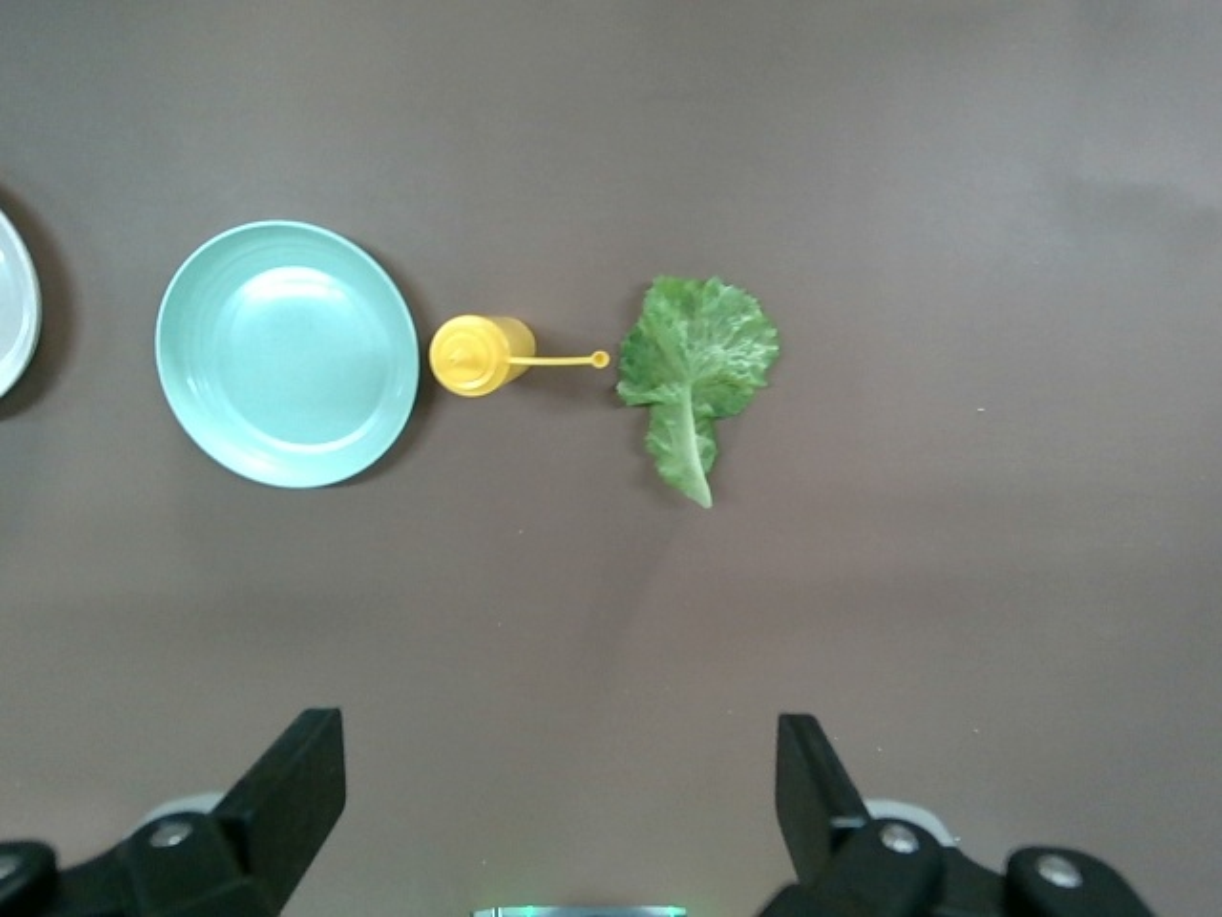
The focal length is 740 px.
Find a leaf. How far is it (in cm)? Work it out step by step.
Location: (701, 348)
Opposite edges: (652, 453), (730, 285)
Size in pixels = sqrt((730 - 652)**2 + (453 - 285)**2) = 185 px
Real size ~ 14.0 cm
Distance from the camera = focal length * real size / size in pixels = 740 * 14.0 / 185 = 56.0 cm
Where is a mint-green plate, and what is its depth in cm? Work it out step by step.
Location: (287, 333)
Opposite edges: (287, 222), (287, 486)
Size in pixels = 486 - 222 = 264 px
Real size ~ 19.8 cm
Distance from the camera = focal length * real size / size in pixels = 740 * 19.8 / 264 = 55.5 cm
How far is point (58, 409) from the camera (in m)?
0.587
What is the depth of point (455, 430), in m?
0.588
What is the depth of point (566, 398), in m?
0.584
